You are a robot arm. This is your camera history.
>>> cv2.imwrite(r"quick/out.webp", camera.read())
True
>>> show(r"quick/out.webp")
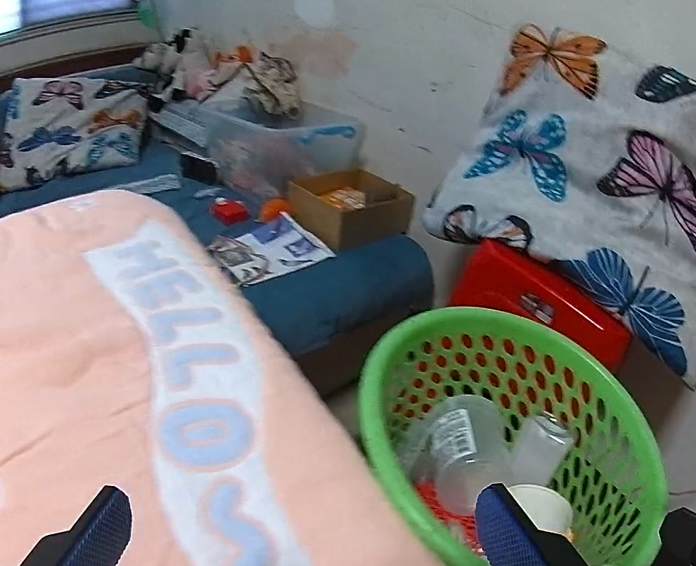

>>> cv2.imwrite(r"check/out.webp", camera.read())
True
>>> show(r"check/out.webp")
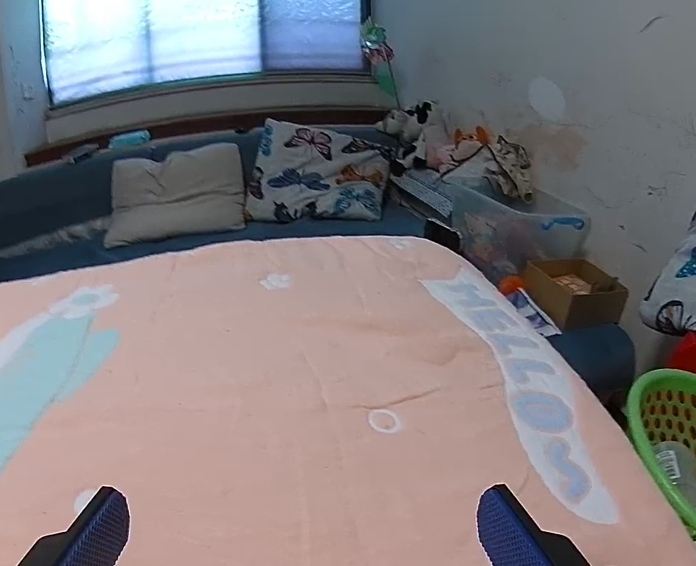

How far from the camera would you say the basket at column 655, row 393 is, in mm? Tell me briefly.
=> 410 millimetres from the camera.
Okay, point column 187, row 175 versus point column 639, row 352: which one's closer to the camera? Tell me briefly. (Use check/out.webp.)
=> Point column 639, row 352 is in front.
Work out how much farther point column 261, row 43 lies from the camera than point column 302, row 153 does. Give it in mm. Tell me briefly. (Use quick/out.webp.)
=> Depth difference is 300 millimetres.
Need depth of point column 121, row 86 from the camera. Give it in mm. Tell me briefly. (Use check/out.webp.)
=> Looks like 2283 millimetres.
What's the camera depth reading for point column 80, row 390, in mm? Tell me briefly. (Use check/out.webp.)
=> I'd say 346 millimetres.
